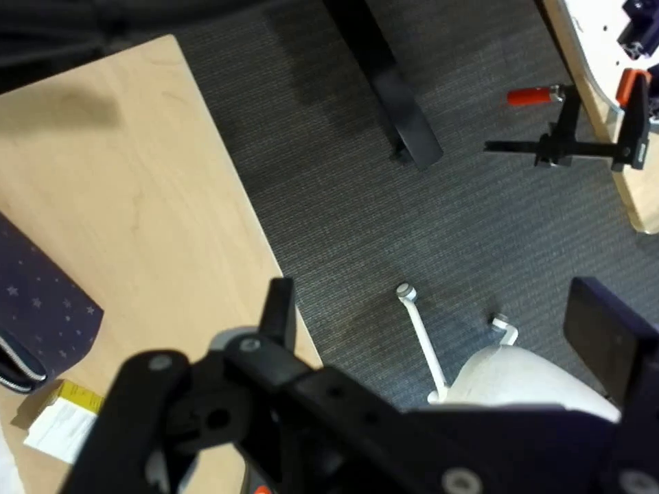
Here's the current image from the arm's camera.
the depth at pixel (600, 352) in meters?
=> Approximately 0.14 metres.
I'm wondering how far pixel (499, 121) is from pixel (245, 113). Measure in meters.
=> Close to 0.73 metres.
Estimate depth: pixel (58, 154). Measure in meters.
=> Looks like 0.43 metres.
How much is the distance from pixel (600, 352) to pixel (58, 154) in meters?
=> That's roughly 0.43 metres.
Quick one: depth of pixel (609, 368) in meters?
=> Close to 0.13 metres.
Quick check: how far is pixel (350, 99) from pixel (240, 69) in meters?
=> Around 0.29 metres, point to point.
